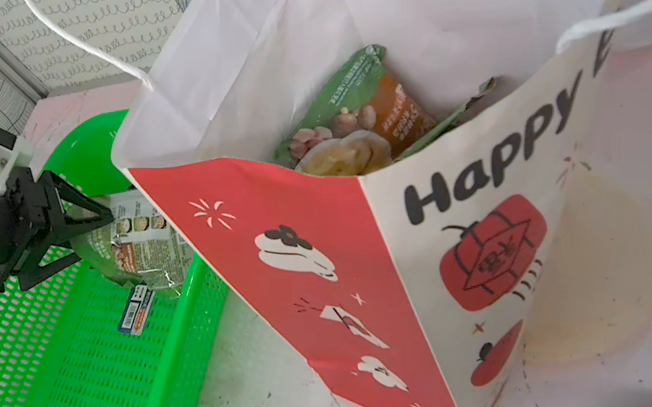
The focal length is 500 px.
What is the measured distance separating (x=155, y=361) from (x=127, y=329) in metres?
0.052

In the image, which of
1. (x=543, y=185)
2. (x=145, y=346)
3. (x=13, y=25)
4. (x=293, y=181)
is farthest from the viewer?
(x=13, y=25)

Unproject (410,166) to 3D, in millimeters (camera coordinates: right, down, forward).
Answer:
(23, -10, 157)

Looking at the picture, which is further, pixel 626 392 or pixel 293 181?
pixel 626 392

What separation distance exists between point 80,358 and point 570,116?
0.486 meters

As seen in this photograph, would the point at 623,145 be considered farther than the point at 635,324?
Yes

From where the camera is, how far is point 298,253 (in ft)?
0.756

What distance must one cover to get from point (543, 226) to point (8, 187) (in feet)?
1.322

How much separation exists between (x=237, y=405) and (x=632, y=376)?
268 mm

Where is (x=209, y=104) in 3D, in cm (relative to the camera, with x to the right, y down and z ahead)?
(-6.6, -5.1, 27.1)

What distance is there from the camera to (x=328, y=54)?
35.0cm

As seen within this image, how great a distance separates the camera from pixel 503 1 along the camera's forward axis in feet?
1.030

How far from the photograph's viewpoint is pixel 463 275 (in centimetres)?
20.6

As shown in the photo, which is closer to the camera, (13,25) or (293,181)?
(293,181)

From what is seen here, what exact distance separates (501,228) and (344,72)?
0.619ft

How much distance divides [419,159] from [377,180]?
0.042ft

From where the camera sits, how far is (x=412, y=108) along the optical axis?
0.380 metres

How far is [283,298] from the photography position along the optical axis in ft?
0.899

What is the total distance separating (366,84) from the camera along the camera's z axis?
357mm

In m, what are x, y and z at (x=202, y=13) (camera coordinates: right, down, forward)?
(-0.068, -0.096, 0.261)

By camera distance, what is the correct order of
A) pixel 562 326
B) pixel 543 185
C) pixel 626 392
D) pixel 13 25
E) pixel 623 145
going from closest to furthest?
1. pixel 543 185
2. pixel 626 392
3. pixel 562 326
4. pixel 623 145
5. pixel 13 25

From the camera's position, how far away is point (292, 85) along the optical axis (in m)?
0.334

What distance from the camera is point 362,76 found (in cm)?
35.7
